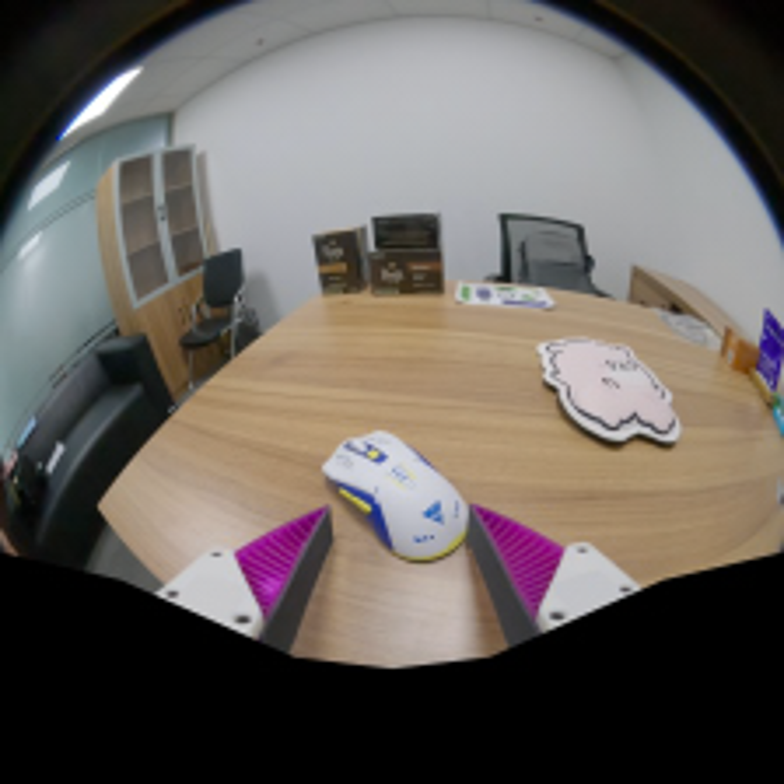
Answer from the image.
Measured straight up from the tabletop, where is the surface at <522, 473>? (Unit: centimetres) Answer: 0.0
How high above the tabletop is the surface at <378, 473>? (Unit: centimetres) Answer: 3.7
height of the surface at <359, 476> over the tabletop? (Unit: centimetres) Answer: 3.4
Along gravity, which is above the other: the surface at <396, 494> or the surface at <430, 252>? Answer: surface at <430, 252>
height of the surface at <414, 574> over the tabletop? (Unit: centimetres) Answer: 0.0
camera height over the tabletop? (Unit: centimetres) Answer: 19.7
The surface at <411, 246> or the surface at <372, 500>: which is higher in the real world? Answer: surface at <411, 246>
